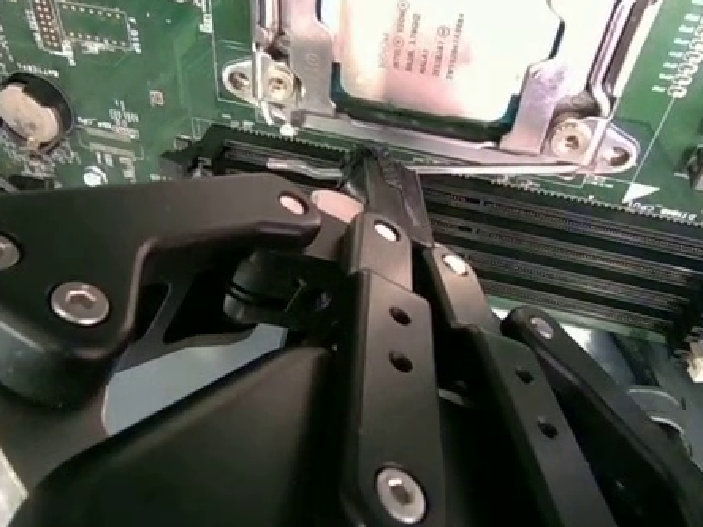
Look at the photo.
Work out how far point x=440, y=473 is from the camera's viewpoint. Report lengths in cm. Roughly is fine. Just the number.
7
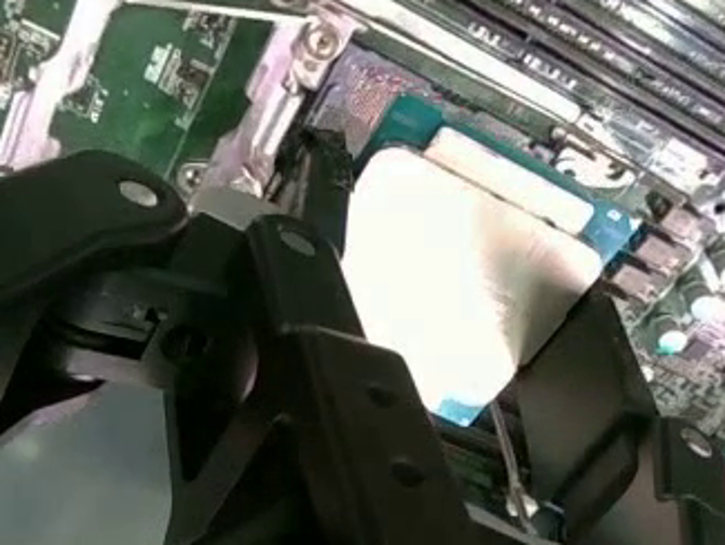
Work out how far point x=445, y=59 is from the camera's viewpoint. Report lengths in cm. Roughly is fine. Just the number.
21
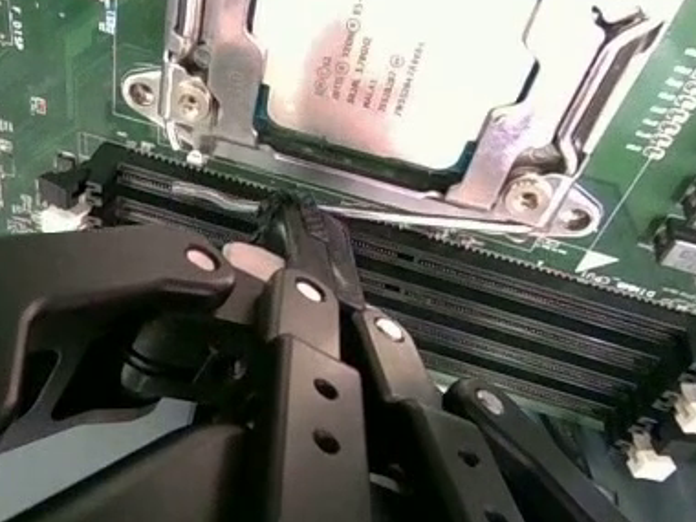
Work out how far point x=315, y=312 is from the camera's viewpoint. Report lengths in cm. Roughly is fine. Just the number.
12
